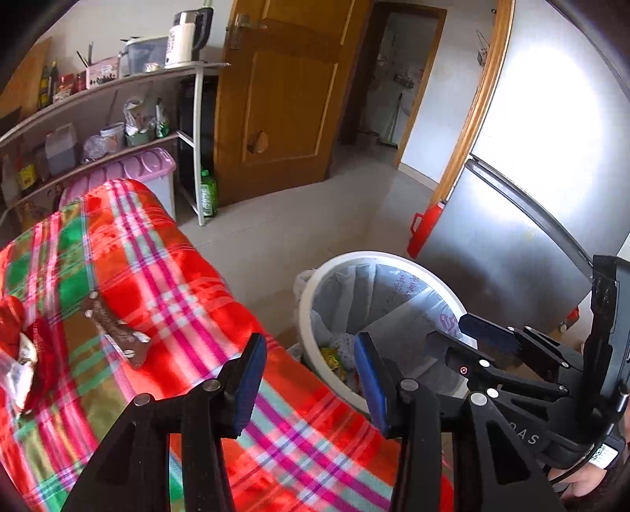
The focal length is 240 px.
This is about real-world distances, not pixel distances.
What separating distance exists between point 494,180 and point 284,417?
0.64 m

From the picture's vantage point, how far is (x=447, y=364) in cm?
13.1

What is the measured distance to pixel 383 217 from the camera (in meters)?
1.44

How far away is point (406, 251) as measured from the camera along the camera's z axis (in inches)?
49.11

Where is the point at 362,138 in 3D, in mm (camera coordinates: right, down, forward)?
(639, -1741, 2676)

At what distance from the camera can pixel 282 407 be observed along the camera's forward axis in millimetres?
144

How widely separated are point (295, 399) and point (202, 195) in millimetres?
1041

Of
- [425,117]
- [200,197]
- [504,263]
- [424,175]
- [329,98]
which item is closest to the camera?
[504,263]

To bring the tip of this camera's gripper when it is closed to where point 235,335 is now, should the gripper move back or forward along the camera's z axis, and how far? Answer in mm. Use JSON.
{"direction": "forward", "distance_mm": 43}

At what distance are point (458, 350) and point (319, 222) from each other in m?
1.17

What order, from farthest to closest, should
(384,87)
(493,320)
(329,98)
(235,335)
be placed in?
(384,87)
(329,98)
(493,320)
(235,335)

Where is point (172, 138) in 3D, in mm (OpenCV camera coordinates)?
(-664, -650, 870)

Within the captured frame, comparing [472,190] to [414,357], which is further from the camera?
[472,190]

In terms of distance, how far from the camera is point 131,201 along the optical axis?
259 millimetres

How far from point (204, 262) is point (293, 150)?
1214 mm

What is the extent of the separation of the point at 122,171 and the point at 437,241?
1202 millimetres

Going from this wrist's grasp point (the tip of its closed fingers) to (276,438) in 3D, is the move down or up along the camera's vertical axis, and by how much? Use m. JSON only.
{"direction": "down", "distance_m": 0.069}

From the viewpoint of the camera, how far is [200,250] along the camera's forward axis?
94.4 centimetres

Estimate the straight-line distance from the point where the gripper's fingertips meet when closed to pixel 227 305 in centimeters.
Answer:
9.7

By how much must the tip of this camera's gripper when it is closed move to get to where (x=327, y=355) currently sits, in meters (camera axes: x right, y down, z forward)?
(0.019, 0.070, 0.174)

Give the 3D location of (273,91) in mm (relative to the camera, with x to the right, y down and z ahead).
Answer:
(-182, -865, 887)

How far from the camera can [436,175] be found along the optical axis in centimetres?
203.6

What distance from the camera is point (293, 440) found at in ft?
0.42

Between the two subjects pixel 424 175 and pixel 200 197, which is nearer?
pixel 200 197

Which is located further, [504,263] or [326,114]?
[326,114]

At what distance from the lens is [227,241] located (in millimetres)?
1017

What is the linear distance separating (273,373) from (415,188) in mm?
2259
